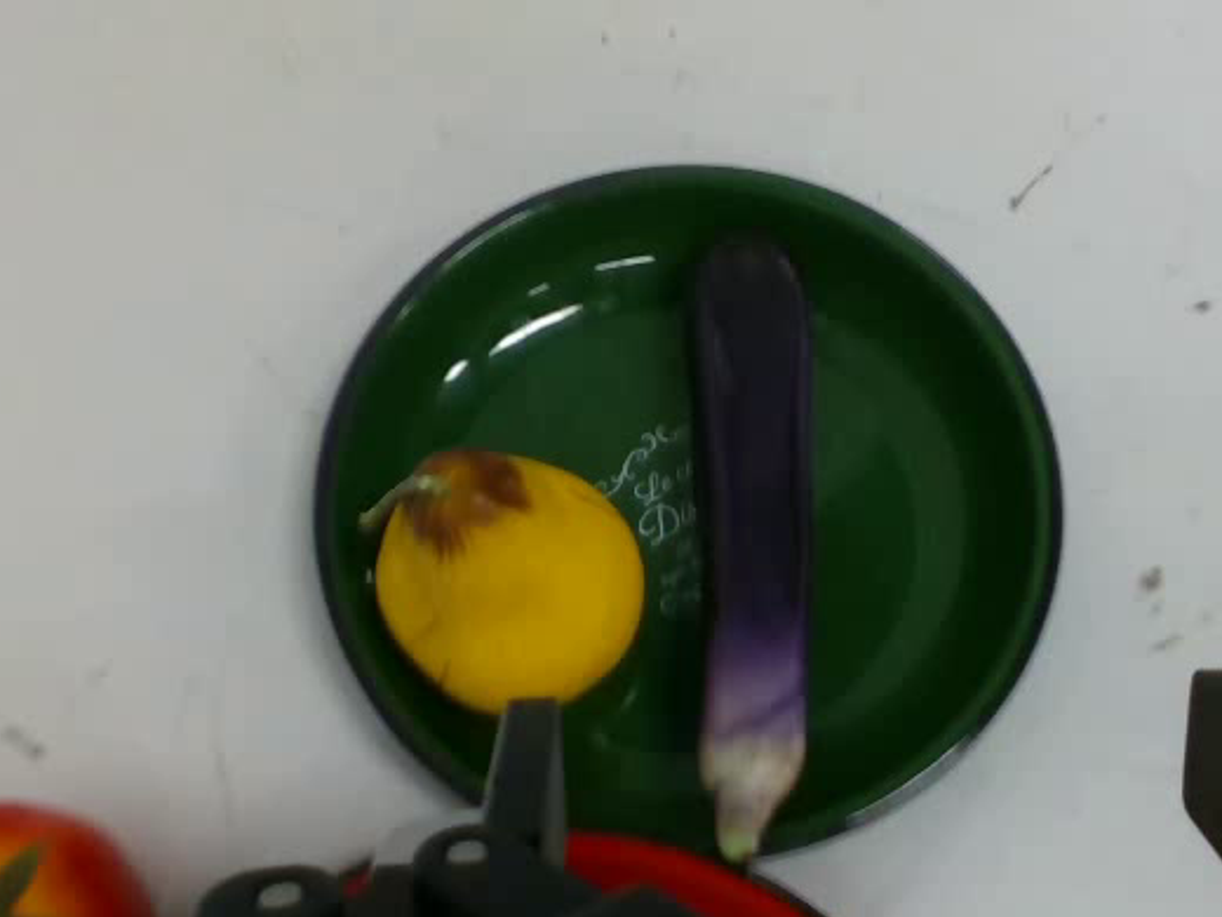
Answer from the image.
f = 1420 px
Q: Suppose you stand behind the camera facing the same way. Which shoulder, right or left, is the green plate @ x=945, y=516 farther from?
A: left
B: right
A: A: left
Q: A crop window is centered on the purple eggplant. To re-center it on the yellow pear, which way should it slide, right or left?
A: left
B: right
A: A: left
Q: For someone standing across from the camera and looking straight back at it, is the yellow pear to the left or right of the purple eggplant?
A: right
B: left
A: A: right
